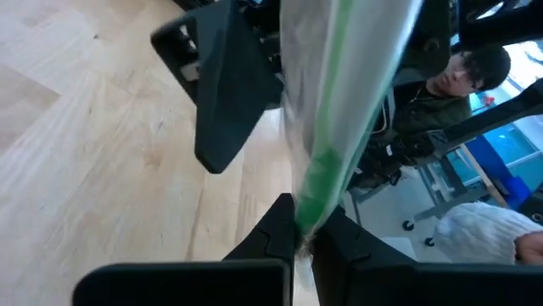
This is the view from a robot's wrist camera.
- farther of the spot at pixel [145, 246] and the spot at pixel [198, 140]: The spot at pixel [145, 246]
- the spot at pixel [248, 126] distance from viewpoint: 0.105 m
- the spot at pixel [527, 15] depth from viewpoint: 0.107 m
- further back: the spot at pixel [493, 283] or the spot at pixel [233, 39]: The spot at pixel [233, 39]
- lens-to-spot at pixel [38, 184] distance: 0.176 m
